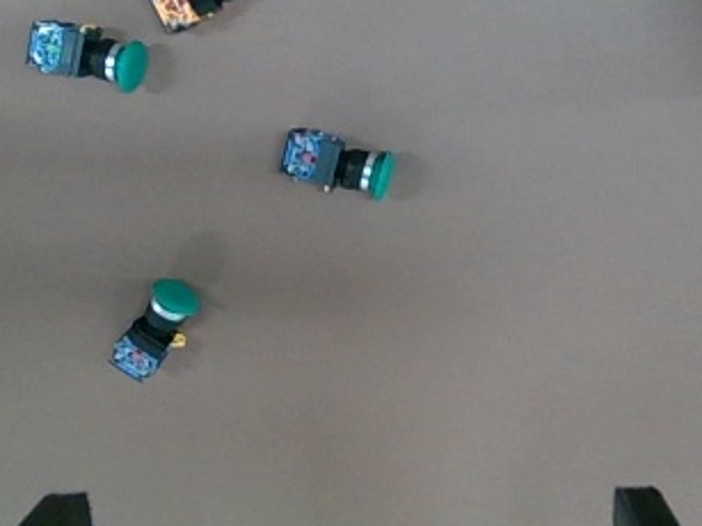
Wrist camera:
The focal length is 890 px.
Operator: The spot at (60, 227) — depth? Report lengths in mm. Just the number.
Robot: 712
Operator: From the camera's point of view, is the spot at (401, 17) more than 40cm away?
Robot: Yes
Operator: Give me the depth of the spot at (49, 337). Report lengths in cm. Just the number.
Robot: 74.0
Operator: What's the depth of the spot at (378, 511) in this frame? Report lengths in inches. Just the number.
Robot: 29.8
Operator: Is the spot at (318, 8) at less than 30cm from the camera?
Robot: No
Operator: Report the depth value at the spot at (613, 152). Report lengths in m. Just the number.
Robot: 0.646
